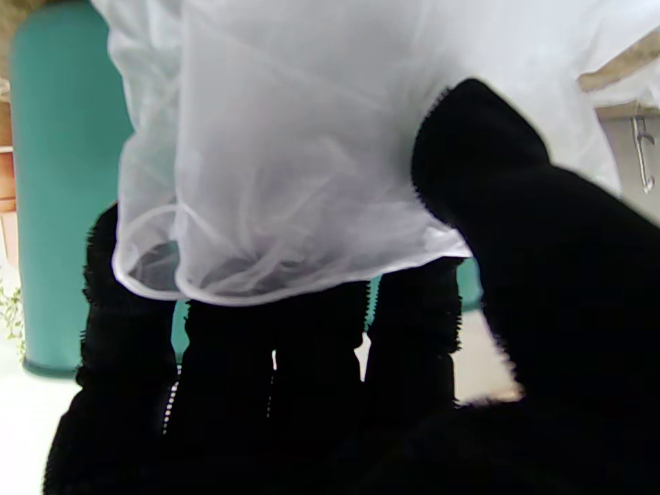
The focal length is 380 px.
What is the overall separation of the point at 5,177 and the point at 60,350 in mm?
440

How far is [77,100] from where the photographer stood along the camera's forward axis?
0.141 metres

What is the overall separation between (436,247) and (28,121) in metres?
0.166

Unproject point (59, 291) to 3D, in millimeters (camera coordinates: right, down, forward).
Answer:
(-109, 18, 143)

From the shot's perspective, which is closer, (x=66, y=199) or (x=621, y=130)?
(x=66, y=199)

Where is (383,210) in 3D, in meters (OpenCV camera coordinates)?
(0.014, -0.010, 0.101)

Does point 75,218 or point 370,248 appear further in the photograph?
point 75,218

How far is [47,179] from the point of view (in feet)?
0.472

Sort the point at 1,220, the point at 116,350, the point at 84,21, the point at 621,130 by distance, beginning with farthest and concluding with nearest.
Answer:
the point at 621,130 → the point at 1,220 → the point at 84,21 → the point at 116,350

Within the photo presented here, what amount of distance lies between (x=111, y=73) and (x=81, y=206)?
53 millimetres

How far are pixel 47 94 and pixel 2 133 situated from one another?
277mm

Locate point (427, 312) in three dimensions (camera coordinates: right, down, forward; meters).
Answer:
(0.026, 0.018, 0.106)

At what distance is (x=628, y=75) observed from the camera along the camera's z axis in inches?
13.29

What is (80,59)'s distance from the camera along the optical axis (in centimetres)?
13.9

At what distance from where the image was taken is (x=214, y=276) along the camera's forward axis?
9.4 cm

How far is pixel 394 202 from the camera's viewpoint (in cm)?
10.1

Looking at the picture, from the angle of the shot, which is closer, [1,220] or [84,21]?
[84,21]

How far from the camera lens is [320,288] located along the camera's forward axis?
0.100m

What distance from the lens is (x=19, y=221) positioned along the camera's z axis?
14.9 cm

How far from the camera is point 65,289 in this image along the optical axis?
14.3cm

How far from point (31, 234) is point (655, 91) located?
50.1 cm

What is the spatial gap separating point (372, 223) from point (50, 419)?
0.593 meters

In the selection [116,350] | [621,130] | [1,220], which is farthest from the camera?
[621,130]
